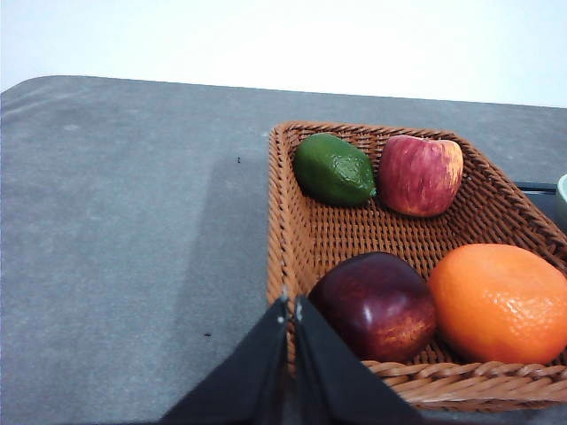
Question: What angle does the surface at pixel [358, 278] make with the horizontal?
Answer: 17°.

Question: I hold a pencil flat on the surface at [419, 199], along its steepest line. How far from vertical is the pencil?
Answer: 3°.

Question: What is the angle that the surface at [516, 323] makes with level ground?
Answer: 46°.

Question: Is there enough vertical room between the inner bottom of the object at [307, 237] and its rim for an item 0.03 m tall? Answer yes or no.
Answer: Yes.

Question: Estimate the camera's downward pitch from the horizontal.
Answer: 33°.

